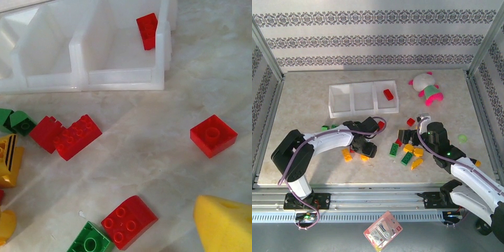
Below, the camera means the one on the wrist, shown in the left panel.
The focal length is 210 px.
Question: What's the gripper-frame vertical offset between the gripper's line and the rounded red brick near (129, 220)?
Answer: Roughly 9.5 centimetres down.

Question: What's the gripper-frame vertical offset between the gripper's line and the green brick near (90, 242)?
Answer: Roughly 12.1 centimetres down.

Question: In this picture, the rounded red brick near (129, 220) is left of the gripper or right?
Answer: Right, no doubt.

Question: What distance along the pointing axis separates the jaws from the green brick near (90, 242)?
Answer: Roughly 6.7 centimetres.

